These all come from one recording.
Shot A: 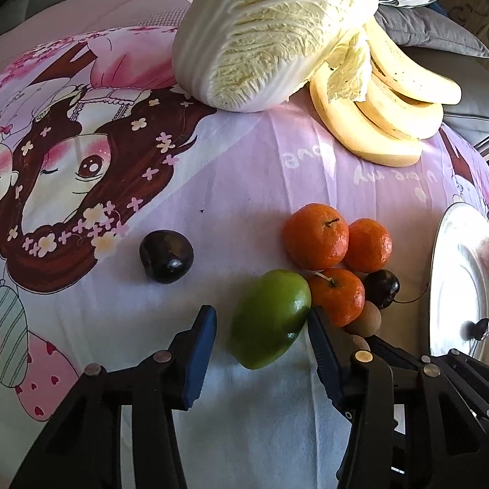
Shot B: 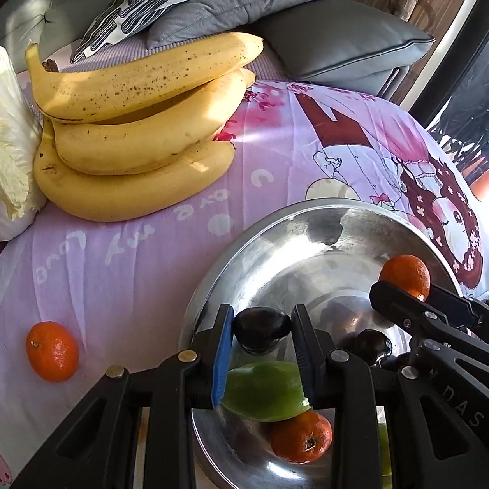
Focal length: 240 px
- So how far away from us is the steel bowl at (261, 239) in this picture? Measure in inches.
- 5.6 inches
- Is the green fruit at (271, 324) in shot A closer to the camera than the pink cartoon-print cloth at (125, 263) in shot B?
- yes
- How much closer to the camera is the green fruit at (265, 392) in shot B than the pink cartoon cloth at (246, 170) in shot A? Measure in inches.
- 2.0 inches
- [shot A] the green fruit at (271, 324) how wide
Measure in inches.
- 1.3 inches
